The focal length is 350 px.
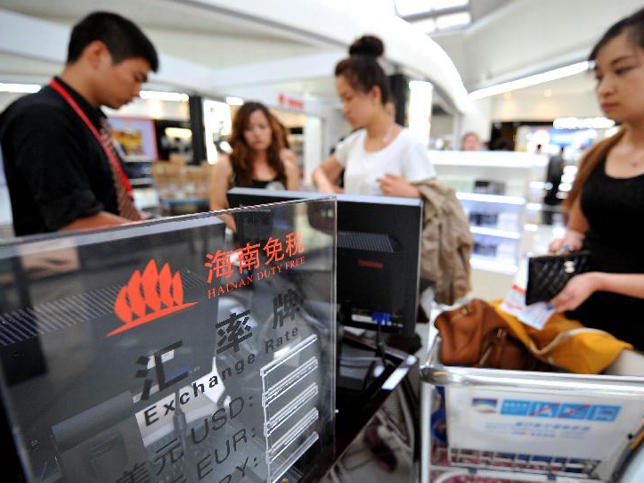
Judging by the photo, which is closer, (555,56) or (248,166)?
(248,166)

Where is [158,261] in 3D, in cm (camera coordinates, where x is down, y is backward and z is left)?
(2, -37, 17)

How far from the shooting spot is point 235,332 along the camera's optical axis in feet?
1.55

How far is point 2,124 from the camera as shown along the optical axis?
3.65 feet

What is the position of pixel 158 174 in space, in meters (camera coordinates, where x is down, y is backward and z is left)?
(-1.04, -5.55, 2.48)

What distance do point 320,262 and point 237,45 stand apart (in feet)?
28.3

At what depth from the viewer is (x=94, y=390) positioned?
0.35 meters

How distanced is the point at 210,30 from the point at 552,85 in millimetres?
7731

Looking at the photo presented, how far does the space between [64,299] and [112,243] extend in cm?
6

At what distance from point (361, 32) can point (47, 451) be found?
13.8 ft

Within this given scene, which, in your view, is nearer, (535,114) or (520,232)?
(520,232)

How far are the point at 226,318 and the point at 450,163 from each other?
339 cm

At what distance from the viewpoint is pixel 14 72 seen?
21.5 ft

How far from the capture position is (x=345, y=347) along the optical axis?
993 mm

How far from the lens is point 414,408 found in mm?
909

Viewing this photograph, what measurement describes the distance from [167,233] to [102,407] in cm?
18

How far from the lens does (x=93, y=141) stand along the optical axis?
1.18 meters

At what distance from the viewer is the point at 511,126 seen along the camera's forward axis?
1077 centimetres

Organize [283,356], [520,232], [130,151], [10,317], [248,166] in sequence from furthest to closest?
1. [130,151]
2. [520,232]
3. [248,166]
4. [283,356]
5. [10,317]

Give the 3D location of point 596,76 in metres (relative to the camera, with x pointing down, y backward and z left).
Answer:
(-0.49, -0.96, -0.81)

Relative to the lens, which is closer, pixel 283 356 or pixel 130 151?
pixel 283 356

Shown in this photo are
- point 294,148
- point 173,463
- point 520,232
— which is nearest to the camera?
point 173,463

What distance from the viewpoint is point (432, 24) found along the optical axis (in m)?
7.29
